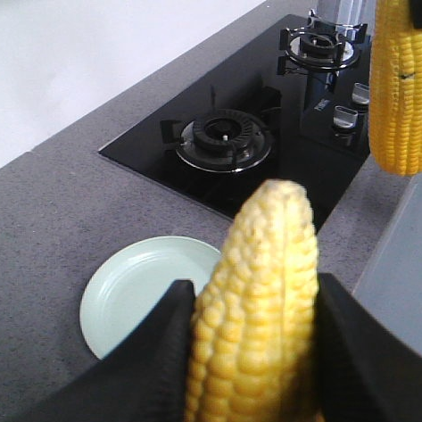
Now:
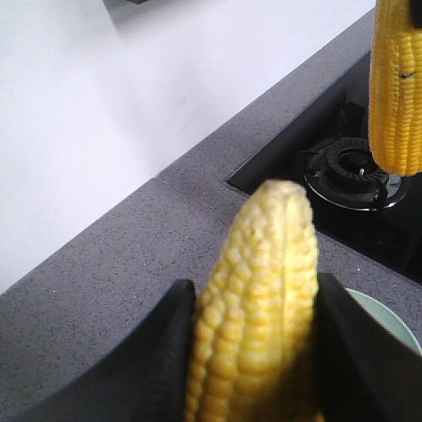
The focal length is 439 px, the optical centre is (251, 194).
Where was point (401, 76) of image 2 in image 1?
moved
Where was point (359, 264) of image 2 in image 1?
[211, 219]
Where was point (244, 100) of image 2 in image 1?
[129, 78]
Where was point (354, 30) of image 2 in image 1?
[254, 14]
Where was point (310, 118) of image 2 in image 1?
[193, 93]
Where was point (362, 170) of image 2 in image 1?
[226, 136]
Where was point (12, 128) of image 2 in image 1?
out of view
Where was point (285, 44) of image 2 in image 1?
[171, 25]
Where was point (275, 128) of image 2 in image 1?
[157, 104]
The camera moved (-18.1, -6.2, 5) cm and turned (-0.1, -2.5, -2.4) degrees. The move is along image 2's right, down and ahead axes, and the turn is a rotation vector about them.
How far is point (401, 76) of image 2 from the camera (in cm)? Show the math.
Match in image 1: it moved, so can't triangulate
Depth ≈ 26.7 cm
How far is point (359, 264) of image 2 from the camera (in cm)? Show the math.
Match in image 1: (211, 219)
Lens distortion: small
Corrected for the turn = (211, 219) rotated by (0.1, 2.5, 2.4) degrees = (229, 217)
Parallax in x = 229 - 359 = -130 px
Pixels from centre = 229 - 251 = -22 px
Depth = (focal length · move right - pixels from centre · move ahead) / parallax = (439 · (-18.1) - (-22) · 5) / (-130) = (-7945.9 - (-110)) / (-130) = -7835.9 / (-130) = 60.3 cm
